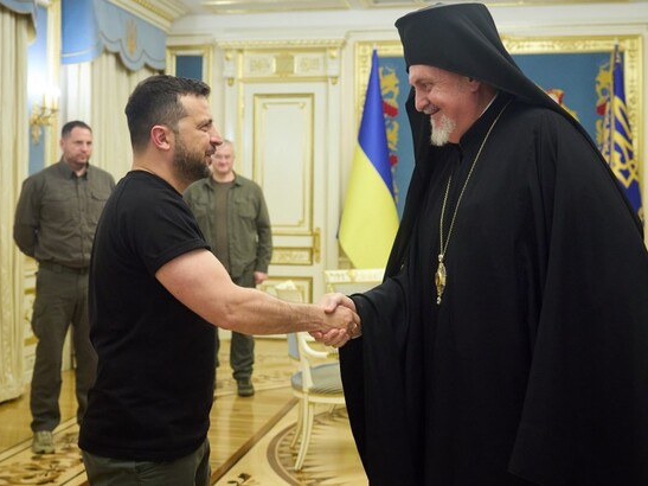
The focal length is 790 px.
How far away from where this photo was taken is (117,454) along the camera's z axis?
71.9 inches

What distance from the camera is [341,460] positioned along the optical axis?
409 centimetres

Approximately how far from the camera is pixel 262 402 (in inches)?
211

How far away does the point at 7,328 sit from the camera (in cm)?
527

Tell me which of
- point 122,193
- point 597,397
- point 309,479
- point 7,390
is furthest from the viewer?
point 7,390

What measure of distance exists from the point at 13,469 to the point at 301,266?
4.48 metres

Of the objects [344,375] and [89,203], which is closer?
[344,375]

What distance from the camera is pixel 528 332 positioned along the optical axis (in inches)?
67.8

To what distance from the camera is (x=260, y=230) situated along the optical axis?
219 inches

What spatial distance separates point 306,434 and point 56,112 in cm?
348

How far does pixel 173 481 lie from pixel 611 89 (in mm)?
6726

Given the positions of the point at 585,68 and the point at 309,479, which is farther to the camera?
the point at 585,68

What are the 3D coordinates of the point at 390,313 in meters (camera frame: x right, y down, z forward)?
(0.17, 0.18, 2.04)

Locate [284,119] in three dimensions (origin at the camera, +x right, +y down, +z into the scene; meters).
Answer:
(-0.40, -1.27, 8.08)

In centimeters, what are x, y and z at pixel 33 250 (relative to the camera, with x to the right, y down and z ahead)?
(-159, 4, 432)

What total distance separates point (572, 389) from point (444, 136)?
74 centimetres

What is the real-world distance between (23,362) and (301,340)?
2436mm

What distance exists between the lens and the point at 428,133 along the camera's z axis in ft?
7.20

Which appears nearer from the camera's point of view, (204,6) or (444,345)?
(444,345)

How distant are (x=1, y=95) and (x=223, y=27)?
3383 mm

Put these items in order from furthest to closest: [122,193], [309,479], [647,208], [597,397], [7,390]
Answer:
[647,208]
[7,390]
[309,479]
[122,193]
[597,397]

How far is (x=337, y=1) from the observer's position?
25.1 feet

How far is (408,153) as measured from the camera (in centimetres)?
795
